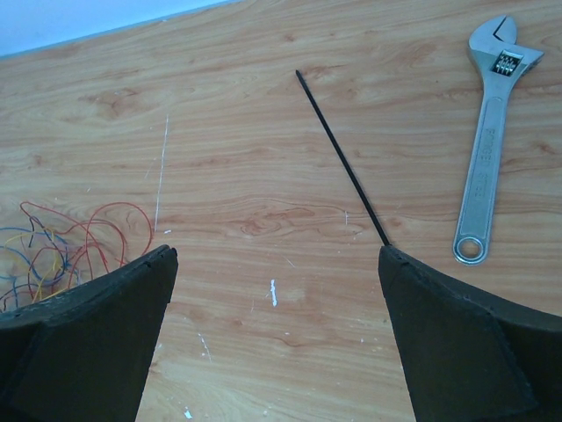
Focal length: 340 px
Question: Give me the direct distance from the spot at [151, 90] to the spot at [151, 212].
1. 7.8 inches
2. 35.4 inches
3. 16.6 inches
Answer: 1.

Question: Give me the direct distance from the spot at [183, 197] to the spot at [271, 98].
1. 9.2 inches
2. 19.0 inches
3. 6.4 inches
4. 13.2 inches
Answer: 3.

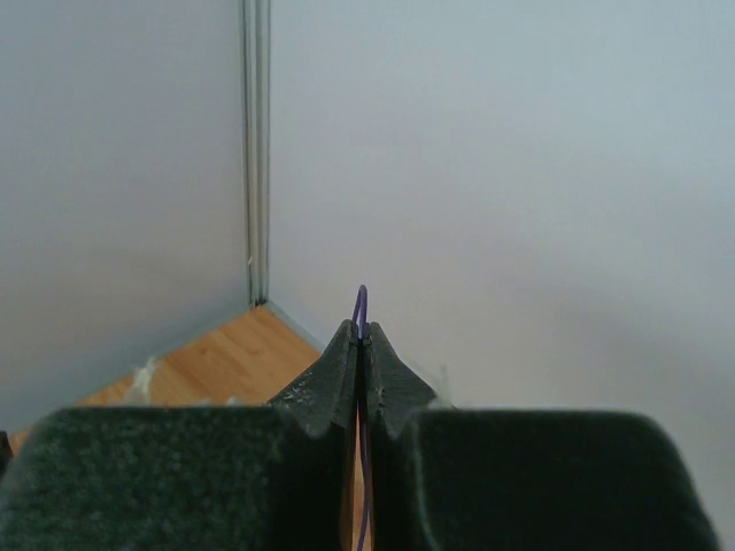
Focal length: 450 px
Question: Give me the direct distance from the spot at [619, 251] to the spot at [241, 263].
1. 228.3 inches
2. 26.0 inches
3. 110.7 inches
4. 53.7 inches
Answer: 2.

Question: Give me the direct distance from the spot at [642, 66] to the spot at [350, 317].
1. 12.0 inches
2. 21.4 inches
Answer: 2.

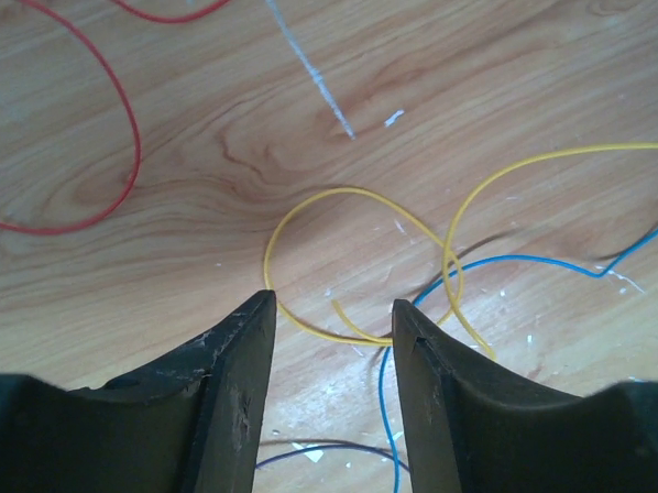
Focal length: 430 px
Question: Give me the direct distance from the spot at [147, 57] to the spot at [284, 118].
1. 2.2 inches
2. 1.3 inches
Answer: 1.

Question: Give me the direct distance from the spot at [352, 188] to the spot at [3, 150].
1. 3.2 inches
2. 5.3 inches
3. 9.0 inches
Answer: 2.

